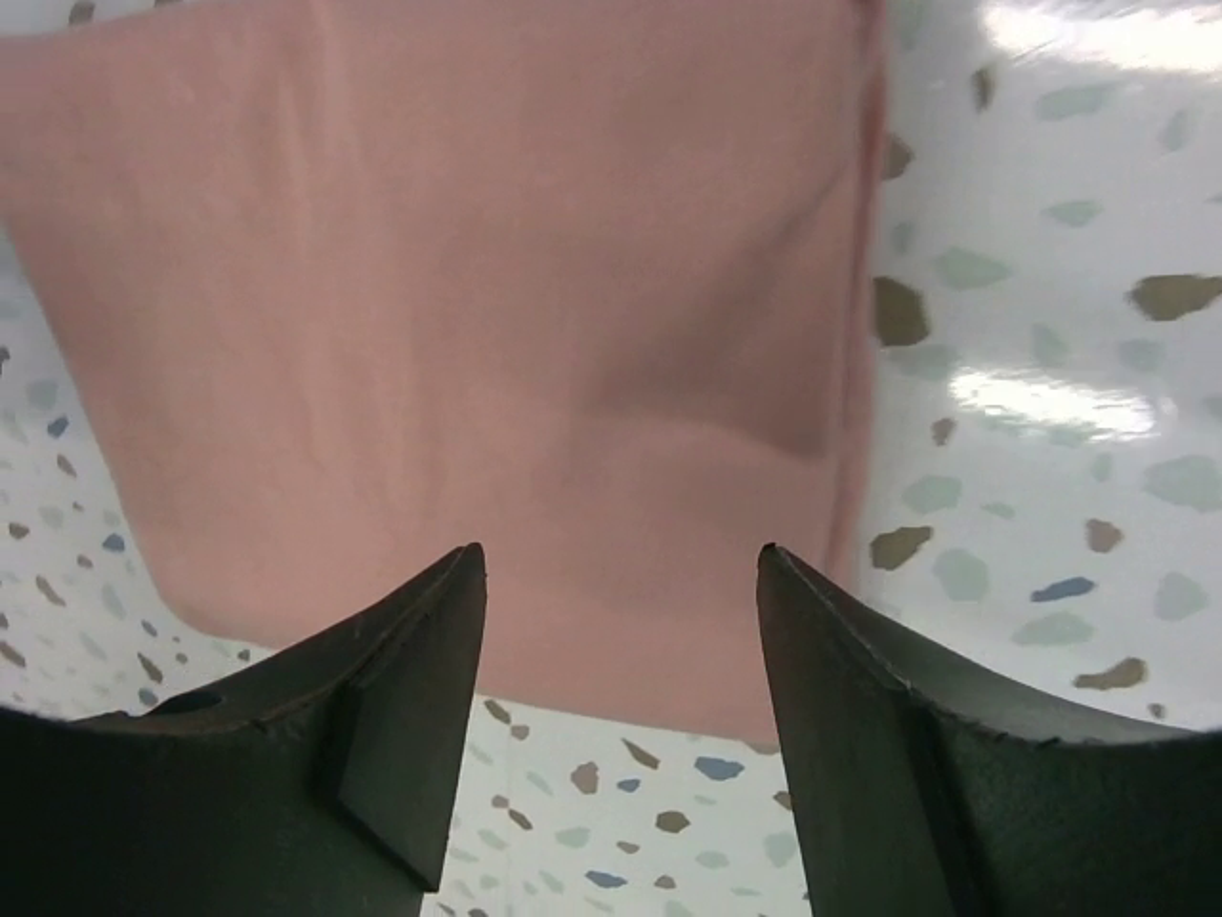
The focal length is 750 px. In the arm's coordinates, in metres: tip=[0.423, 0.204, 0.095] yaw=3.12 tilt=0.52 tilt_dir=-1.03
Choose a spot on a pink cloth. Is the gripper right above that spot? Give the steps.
Pink cloth: pixel (405, 277)
Spot straight below the gripper: (685, 449)
Error right in the picture ≈ -0.076 m
Error up in the picture ≈ 0.041 m
Picture right, in the arm's axes = (cos(yaw), sin(yaw)) = (cos(3.12), sin(3.12)) = (-1.000, 0.022)
Picture up, in the arm's axes = (-sin(yaw), cos(yaw)) = (-0.022, -1.000)
Move = error right × picture right + error up × picture up = -0.076 × (-1.000, 0.022) + 0.041 × (-0.022, -1.000) = (0.075, -0.043) m
Goal = tip + move = (0.423, 0.204) + (0.075, -0.043) = (0.498, 0.161) m
Distance to move = √(0.075² + (-0.043)²) = 0.086 m
Lined up (within 0.02 m)? 0.086 ≥ 0.02, so no
